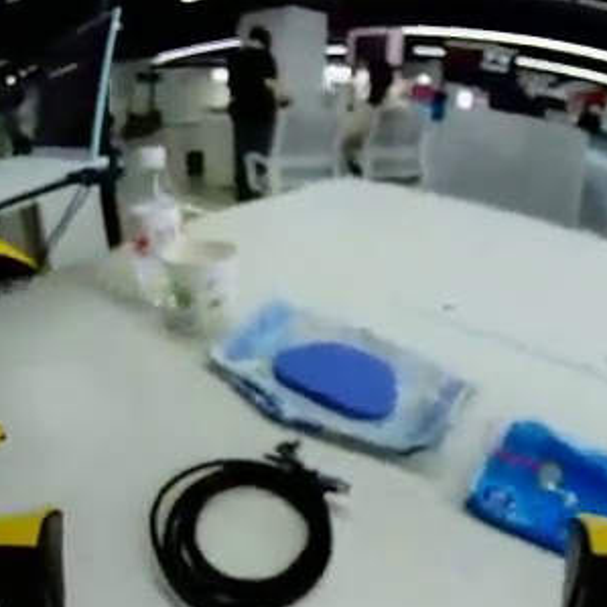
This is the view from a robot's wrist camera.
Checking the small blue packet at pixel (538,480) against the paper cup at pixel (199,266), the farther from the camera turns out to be the paper cup.
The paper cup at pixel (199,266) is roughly 2.5 in across.
